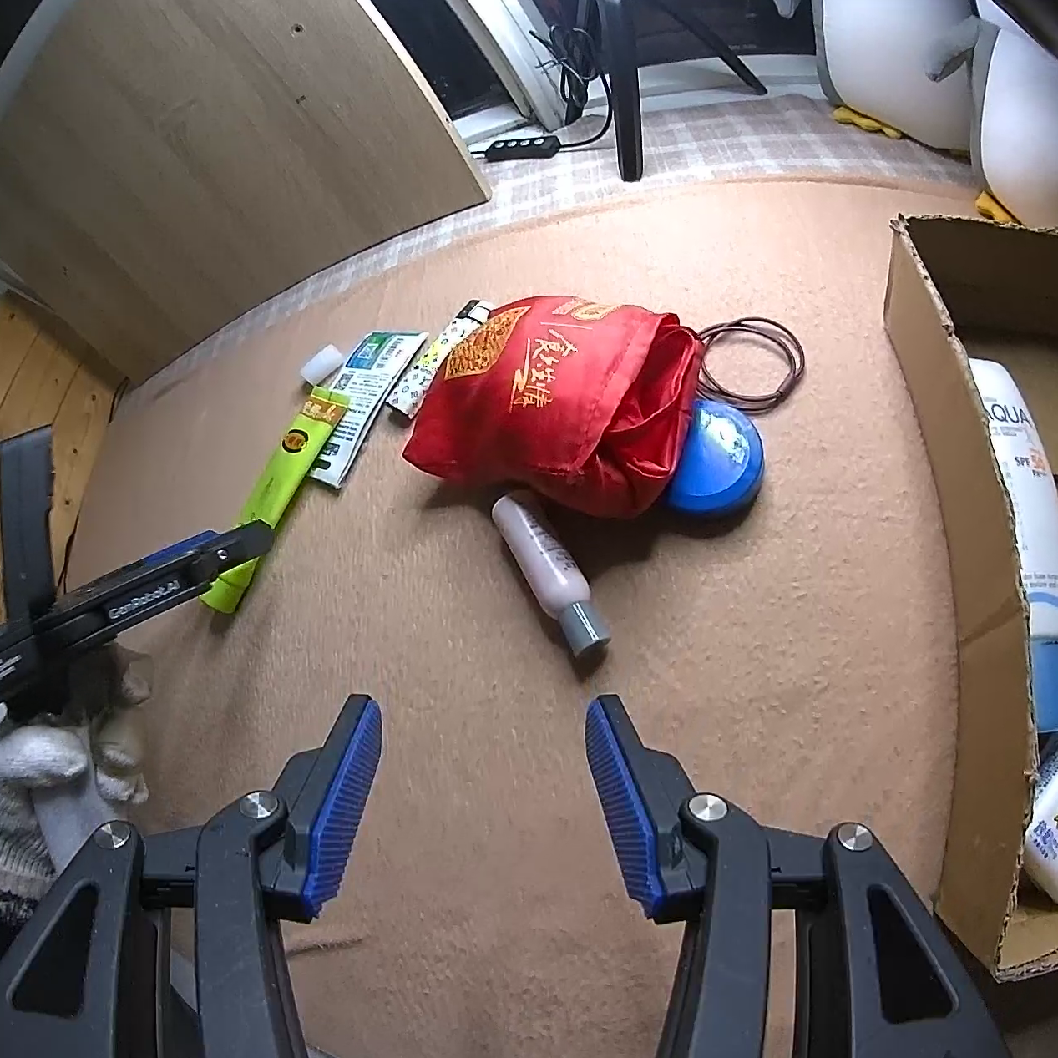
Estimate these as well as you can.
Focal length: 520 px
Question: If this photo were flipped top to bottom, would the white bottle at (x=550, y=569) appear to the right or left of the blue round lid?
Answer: left

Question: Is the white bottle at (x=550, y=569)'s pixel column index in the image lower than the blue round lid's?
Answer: yes

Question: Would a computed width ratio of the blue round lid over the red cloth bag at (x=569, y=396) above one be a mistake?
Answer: yes

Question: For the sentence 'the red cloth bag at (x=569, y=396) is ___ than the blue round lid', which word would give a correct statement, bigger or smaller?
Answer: bigger

